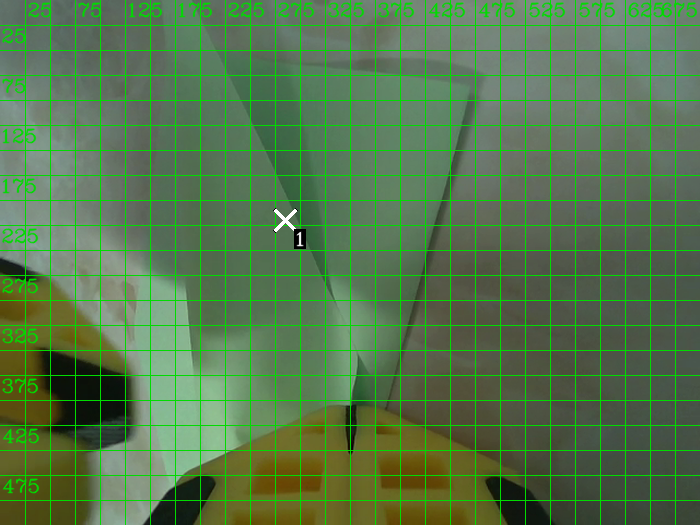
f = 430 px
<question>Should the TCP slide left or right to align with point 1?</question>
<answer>left</answer>
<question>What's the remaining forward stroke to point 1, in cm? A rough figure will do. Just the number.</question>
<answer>3</answer>
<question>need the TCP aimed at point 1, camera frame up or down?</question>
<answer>up</answer>
